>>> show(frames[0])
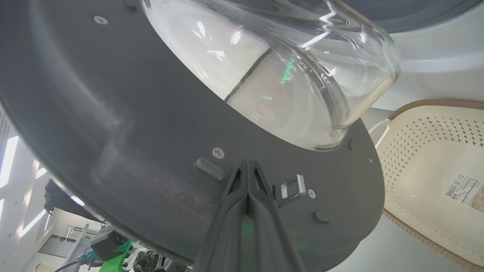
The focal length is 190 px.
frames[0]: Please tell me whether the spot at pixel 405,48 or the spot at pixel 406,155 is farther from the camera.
the spot at pixel 406,155
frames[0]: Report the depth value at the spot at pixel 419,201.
392 millimeters
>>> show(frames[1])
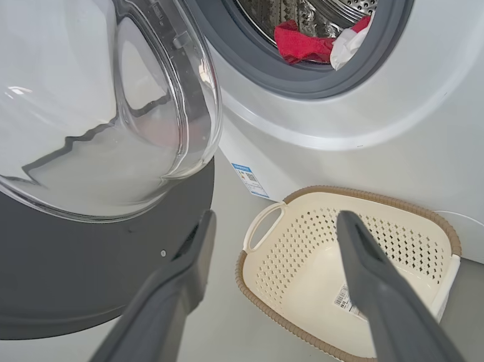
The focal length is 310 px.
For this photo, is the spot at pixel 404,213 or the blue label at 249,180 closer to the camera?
the spot at pixel 404,213
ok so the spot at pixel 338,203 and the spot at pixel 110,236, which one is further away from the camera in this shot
the spot at pixel 338,203
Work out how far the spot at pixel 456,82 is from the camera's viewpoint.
253 millimeters
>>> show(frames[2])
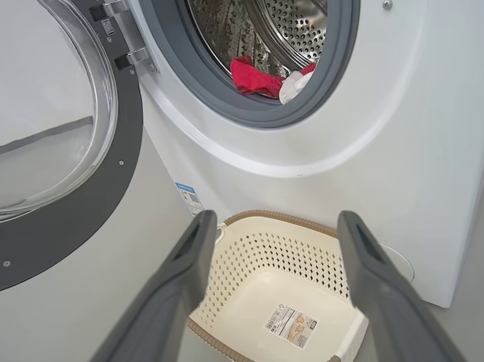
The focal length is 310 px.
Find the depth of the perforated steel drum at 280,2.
626 millimeters
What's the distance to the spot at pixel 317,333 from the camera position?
469 millimeters
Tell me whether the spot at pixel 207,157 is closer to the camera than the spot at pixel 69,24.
no
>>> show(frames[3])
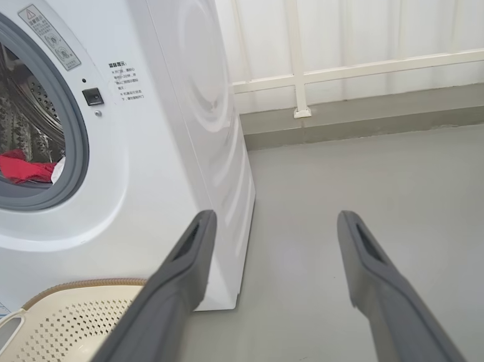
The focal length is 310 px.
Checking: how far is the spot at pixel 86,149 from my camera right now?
456 millimeters
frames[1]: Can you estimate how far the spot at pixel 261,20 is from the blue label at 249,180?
360 millimeters
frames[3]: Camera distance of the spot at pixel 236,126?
760 millimeters
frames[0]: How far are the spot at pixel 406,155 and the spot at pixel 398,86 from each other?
148 millimeters
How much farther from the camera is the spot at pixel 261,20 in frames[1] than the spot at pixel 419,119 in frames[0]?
134 millimeters
